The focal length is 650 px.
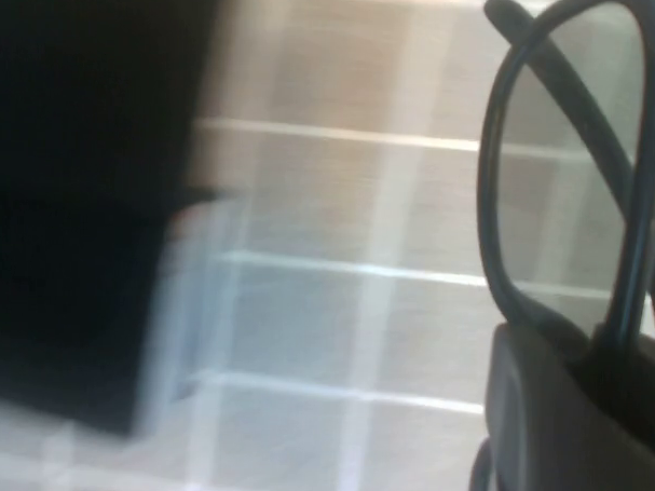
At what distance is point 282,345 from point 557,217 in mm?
89

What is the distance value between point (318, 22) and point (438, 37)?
0.112 feet

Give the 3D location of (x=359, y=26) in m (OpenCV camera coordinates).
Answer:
(0.009, -0.062, 0.186)

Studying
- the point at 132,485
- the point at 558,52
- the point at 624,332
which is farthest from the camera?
the point at 132,485

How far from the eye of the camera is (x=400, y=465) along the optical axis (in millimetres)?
200

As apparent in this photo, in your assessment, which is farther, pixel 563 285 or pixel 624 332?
pixel 563 285

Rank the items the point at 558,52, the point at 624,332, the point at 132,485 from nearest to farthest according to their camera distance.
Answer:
the point at 624,332 → the point at 558,52 → the point at 132,485

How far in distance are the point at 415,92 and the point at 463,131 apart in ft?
0.058

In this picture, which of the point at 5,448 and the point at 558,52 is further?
the point at 5,448

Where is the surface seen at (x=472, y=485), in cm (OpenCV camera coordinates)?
(4.4, 7.3, 20.0)

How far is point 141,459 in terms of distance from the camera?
8.12 inches

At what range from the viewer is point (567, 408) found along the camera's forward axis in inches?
3.34

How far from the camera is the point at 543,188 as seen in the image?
0.615ft

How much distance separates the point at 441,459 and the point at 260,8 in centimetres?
14.4

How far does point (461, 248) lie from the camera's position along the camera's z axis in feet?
0.627

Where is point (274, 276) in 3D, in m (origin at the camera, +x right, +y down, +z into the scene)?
(-0.016, 0.010, 0.196)

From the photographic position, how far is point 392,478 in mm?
201

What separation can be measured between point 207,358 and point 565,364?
12.6 centimetres

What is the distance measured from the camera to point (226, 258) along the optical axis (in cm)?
19.6

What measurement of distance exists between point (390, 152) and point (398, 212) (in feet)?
0.057

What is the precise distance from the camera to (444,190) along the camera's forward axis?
190 millimetres

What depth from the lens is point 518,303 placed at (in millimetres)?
191
